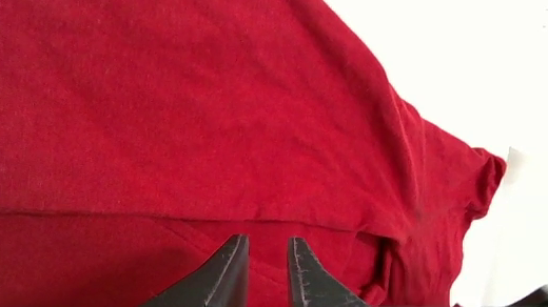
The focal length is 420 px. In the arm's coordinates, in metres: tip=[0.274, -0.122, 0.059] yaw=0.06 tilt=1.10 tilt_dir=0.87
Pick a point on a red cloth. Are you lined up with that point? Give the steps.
Red cloth: pixel (142, 101)
Where the gripper would land if lowered straight down: (180, 226)
Gap right in the image ≈ -0.017 m
Gap up in the image ≈ 0.051 m
Image right, in the arm's axes = (cos(yaw), sin(yaw)) = (cos(0.06), sin(0.06)) = (0.998, 0.060)
Image up, in the arm's axes = (-sin(yaw), cos(yaw)) = (-0.060, 0.998)
Move = gap right · image right + gap up · image up = -0.017 · (0.998, 0.060) + 0.051 · (-0.060, 0.998) = (-0.020, 0.050) m
New position = tip + move = (0.274, -0.122) + (-0.020, 0.050) = (0.254, -0.072) m
Distance to move = √((-0.020)² + 0.050²) = 0.054 m
Lined up (within 0.02 m)? 0.054 ≥ 0.02, so no
